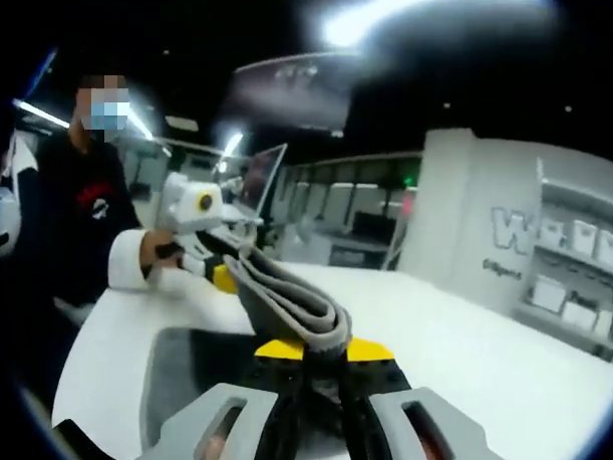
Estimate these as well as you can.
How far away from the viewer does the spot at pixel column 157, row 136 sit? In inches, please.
136.0 inches.
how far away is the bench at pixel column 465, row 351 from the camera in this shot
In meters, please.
0.301 meters.
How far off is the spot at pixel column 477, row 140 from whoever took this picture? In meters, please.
1.949 meters.
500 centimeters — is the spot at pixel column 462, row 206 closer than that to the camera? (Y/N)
Y.
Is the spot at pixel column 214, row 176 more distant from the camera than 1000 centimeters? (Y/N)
N.
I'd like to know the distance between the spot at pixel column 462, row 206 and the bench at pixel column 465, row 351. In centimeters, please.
249.6 centimeters.
